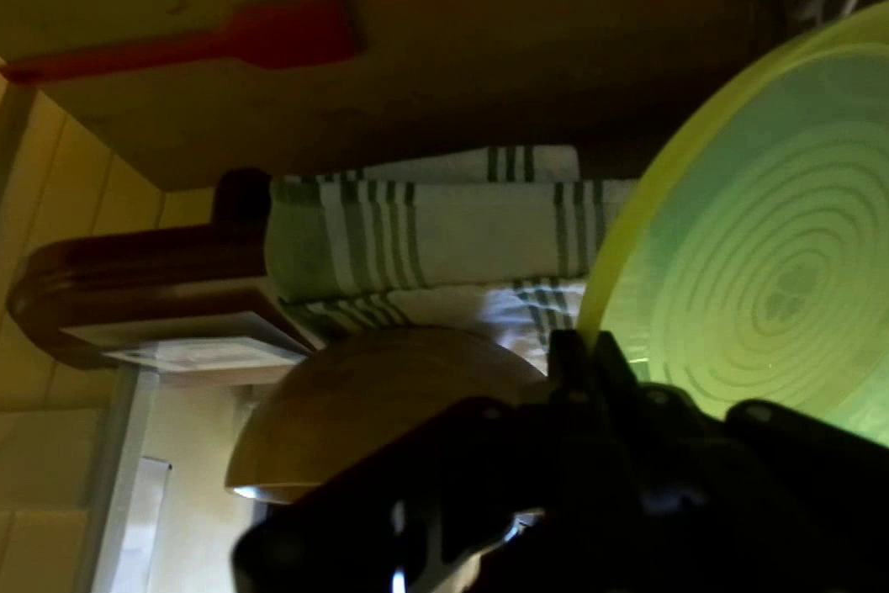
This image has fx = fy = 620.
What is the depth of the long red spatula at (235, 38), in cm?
45.6
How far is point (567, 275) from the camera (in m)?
0.384
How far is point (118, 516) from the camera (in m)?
0.583
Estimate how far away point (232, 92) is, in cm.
48.1
